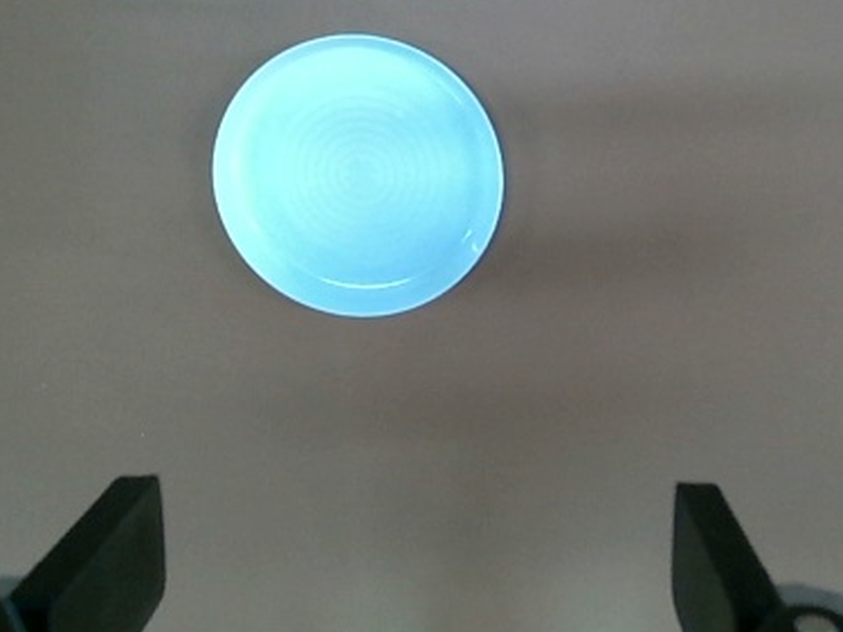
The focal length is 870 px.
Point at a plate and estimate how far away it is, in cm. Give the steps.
Location: (356, 151)
Edge pixels: (214, 175), (502, 175)
Size in pixels = 502 - 214 = 288 px
Physical size ≈ 18.6 cm
Distance = focal length × physical size / size in pixels = 870 × 18.6 / 288 = 56.2 cm
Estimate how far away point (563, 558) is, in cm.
63.8
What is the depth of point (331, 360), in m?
0.60
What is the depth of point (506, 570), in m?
0.64
